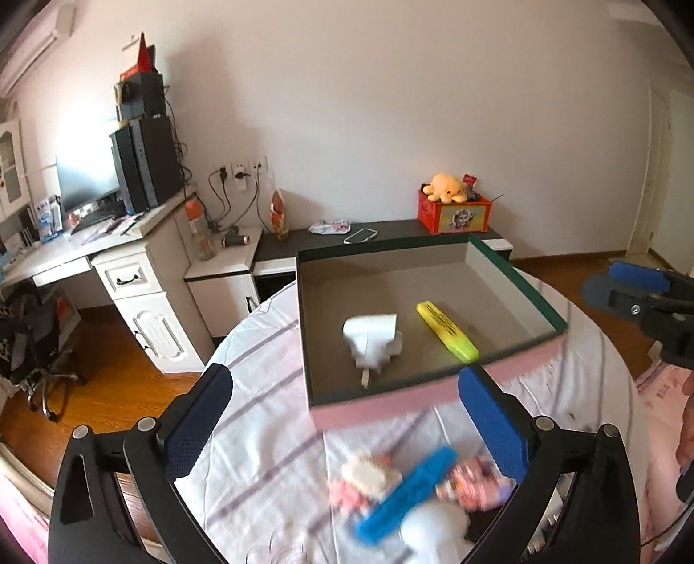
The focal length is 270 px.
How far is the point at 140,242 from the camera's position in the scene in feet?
2.358

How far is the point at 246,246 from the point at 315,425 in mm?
1036

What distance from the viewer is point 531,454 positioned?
0.170 feet

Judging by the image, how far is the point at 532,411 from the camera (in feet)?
0.684

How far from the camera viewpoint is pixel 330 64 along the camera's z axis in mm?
916

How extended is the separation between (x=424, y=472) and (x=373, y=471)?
4.2 cm

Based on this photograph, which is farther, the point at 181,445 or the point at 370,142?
the point at 370,142

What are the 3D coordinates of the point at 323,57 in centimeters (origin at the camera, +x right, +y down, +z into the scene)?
(-9.5, -97.4, 89.3)

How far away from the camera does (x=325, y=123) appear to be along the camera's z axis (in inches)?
42.22

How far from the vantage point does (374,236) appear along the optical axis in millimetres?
1218

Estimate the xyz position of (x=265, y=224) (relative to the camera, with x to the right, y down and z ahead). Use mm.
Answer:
(-398, -285, 1295)

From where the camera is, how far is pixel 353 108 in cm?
105.0

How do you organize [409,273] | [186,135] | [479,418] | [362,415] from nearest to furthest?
[479,418] → [362,415] → [409,273] → [186,135]

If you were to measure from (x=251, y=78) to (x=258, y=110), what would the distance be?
0.164 meters

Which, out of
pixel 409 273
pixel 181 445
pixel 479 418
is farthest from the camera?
pixel 409 273

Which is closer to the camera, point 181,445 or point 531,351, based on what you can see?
point 181,445

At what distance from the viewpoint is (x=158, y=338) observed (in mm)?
937

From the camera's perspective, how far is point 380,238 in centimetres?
119.8

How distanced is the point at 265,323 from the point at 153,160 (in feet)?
3.031

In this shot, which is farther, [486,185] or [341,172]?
[486,185]

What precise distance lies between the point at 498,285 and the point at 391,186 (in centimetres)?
104.3

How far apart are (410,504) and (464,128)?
1.476 meters

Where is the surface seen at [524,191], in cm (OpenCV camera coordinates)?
(109.2, -55.8, 137.1)
